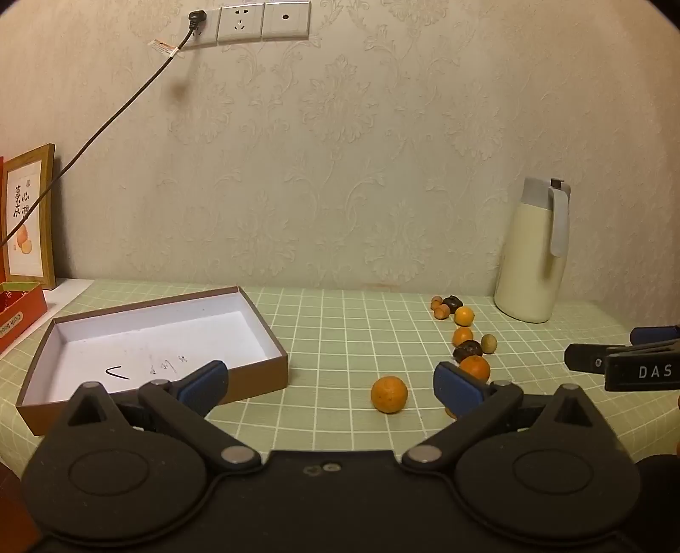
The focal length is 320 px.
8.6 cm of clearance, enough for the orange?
yes
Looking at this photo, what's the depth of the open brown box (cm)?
40.3 cm
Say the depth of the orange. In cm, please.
30.9 cm
